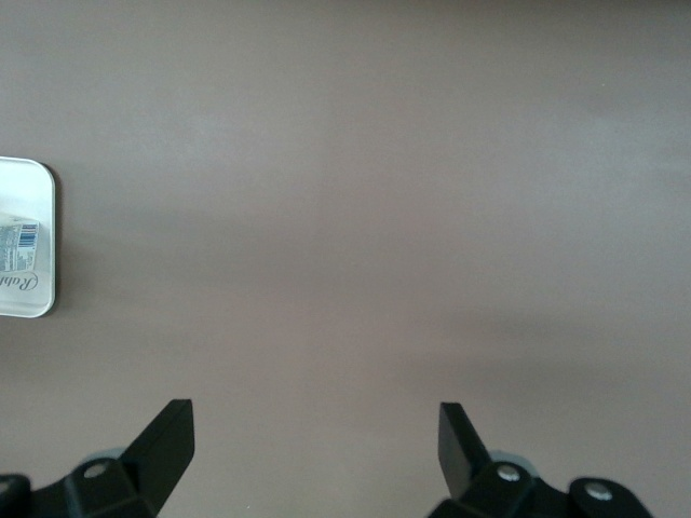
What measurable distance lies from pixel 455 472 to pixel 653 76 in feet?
2.04

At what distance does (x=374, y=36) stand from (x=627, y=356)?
21.98 inches

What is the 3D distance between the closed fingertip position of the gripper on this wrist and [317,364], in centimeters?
44.2

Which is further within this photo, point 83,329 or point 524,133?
point 83,329

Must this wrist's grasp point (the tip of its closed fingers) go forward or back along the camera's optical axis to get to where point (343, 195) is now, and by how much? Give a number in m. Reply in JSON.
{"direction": "forward", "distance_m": 0.400}

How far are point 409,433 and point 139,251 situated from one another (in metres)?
0.46

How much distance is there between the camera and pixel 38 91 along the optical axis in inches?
21.87

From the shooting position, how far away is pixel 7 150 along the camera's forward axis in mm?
567

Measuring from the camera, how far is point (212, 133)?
1.827 feet

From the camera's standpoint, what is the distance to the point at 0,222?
1.820ft

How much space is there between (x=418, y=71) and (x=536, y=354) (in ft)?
1.37

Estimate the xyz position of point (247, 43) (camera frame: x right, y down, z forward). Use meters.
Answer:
(-0.131, -0.283, 0.540)

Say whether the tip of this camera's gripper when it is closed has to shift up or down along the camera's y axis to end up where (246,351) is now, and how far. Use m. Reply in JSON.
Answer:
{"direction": "down", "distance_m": 0.070}

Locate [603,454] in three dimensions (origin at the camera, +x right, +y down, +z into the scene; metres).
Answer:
(0.370, 0.282, 0.600)

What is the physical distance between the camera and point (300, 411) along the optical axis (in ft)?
1.99

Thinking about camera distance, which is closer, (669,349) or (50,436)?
(669,349)

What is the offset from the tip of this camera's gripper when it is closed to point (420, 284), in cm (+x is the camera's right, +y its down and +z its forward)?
(11.0, -2.7, 41.3)

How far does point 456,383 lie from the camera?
1.948 feet

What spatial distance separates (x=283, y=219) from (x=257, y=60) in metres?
0.21

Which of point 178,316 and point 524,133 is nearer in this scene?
point 524,133

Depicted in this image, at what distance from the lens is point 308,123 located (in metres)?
0.55

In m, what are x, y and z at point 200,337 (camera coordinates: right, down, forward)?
(-0.211, 0.109, 0.596)

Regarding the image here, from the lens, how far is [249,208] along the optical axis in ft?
1.87

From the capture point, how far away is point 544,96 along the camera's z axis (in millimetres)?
539

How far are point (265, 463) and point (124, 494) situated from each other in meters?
0.58
